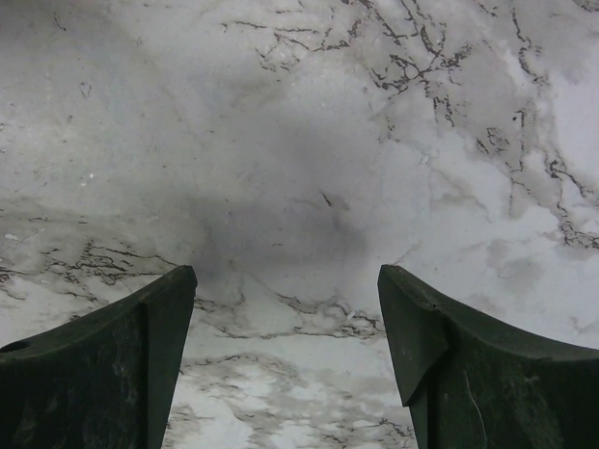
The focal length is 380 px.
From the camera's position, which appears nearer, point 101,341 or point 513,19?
point 101,341

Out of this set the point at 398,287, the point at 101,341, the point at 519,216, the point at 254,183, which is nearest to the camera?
the point at 101,341

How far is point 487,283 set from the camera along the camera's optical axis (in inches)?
7.56

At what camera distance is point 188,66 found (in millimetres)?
123

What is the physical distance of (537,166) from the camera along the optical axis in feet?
0.55

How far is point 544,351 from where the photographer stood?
0.07m

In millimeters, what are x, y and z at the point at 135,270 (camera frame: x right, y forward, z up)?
(-65, 151, -18)

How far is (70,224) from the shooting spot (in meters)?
0.14

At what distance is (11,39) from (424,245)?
16.8 centimetres

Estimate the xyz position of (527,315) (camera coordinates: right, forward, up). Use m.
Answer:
(0.127, 0.209, -0.051)

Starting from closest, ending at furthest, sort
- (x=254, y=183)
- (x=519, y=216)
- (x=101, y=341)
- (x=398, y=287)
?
(x=101, y=341)
(x=398, y=287)
(x=254, y=183)
(x=519, y=216)

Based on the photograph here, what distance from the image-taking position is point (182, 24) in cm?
11.8

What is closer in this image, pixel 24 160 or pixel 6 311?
pixel 24 160

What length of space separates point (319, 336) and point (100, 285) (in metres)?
0.10

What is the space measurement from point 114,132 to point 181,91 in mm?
27

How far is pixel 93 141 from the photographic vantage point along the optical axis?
12.7cm

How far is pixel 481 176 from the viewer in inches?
6.43

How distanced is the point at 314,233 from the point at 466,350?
91 millimetres

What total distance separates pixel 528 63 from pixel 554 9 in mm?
19

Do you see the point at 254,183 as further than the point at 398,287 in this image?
Yes

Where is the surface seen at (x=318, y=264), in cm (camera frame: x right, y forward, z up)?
(0.8, 16.7, -1.8)

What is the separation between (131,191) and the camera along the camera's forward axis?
0.449 ft

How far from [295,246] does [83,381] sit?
0.327 ft
